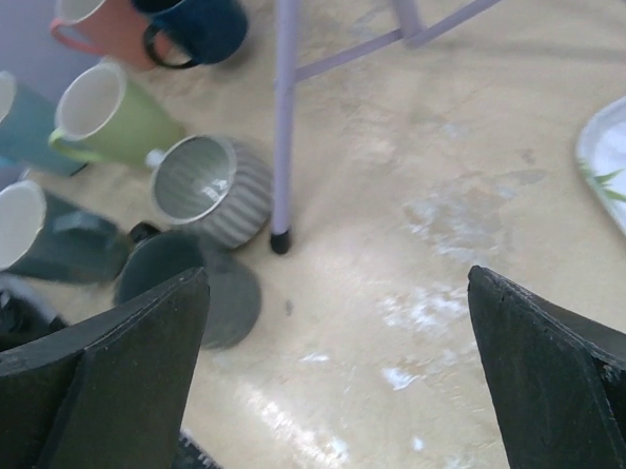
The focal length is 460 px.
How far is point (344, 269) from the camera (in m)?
0.393
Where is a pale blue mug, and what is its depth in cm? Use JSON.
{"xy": [7, 116], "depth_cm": 45.5}
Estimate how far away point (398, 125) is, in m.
0.420
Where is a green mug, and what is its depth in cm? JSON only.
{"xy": [113, 121], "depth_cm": 41.3}
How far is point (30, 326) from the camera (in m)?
0.484
